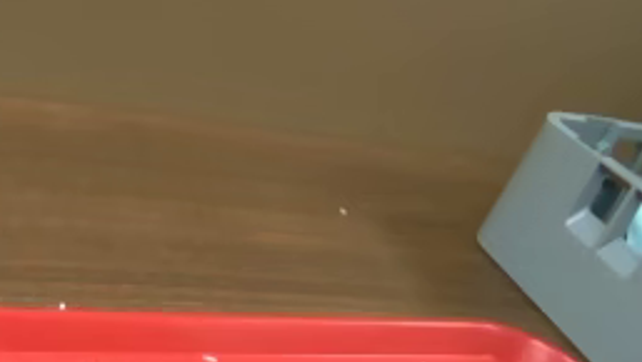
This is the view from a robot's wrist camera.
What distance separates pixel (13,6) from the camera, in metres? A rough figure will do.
Approximately 0.55m.
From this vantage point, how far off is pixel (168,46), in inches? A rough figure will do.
Approximately 24in.
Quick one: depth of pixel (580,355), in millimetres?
Approximately 517mm.
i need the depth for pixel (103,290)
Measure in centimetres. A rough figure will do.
Approximately 41cm.
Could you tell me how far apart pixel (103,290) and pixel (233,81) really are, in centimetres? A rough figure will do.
Approximately 28cm.
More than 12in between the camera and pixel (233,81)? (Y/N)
Y.
